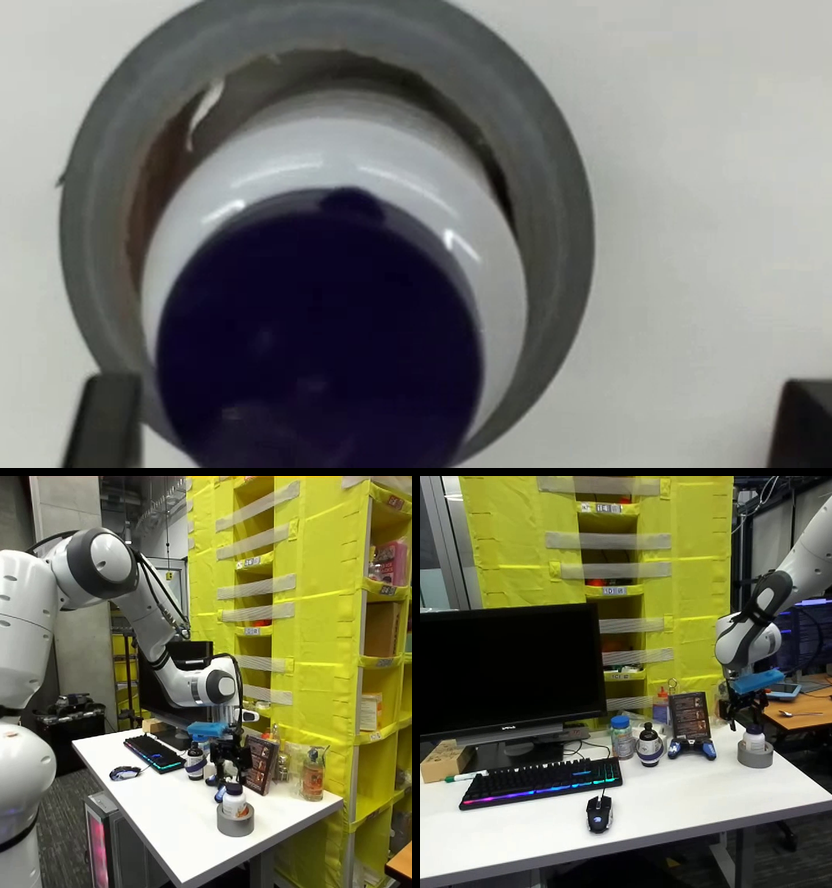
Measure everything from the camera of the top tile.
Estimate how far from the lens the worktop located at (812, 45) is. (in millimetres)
Its depth is about 262 millimetres.

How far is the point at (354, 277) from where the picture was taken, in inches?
Estimated at 5.7 inches.

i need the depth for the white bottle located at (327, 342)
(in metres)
Estimated at 0.146 metres.

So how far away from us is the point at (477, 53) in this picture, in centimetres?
Around 21.7 centimetres.

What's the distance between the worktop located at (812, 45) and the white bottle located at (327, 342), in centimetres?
I'd say 15.9 centimetres.

